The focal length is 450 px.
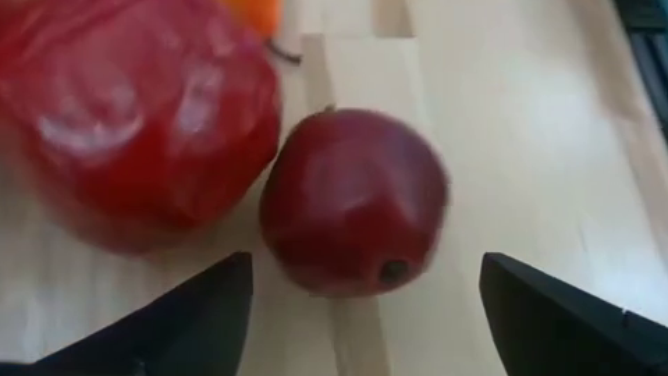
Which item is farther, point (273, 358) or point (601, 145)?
point (601, 145)

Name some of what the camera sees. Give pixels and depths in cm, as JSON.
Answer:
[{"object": "small dark red fruit", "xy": [352, 204], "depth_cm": 9.3}, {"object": "larger red fruit", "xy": [124, 98], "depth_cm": 8.0}]

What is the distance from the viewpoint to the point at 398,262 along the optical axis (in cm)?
9.8

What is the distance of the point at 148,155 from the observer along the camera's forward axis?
8.2 cm

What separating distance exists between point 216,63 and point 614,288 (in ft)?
0.473

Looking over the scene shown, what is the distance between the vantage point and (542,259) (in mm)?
148

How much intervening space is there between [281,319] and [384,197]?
0.053 metres

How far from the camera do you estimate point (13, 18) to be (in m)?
0.084

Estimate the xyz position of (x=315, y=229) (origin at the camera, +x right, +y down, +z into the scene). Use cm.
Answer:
(-0.4, 0.9, 9.5)

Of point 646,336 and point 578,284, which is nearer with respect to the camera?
point 646,336

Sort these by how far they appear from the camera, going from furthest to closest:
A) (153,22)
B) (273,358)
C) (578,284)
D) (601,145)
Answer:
(601,145) → (578,284) → (273,358) → (153,22)

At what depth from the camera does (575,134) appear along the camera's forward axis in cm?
16.8

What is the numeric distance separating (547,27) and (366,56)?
8.1 centimetres

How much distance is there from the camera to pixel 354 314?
5.10 inches

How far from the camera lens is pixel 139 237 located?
0.090 m

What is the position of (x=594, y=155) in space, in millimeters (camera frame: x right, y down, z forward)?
(97, -12, 167)

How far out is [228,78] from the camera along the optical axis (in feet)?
0.297

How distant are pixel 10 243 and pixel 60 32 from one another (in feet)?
0.215
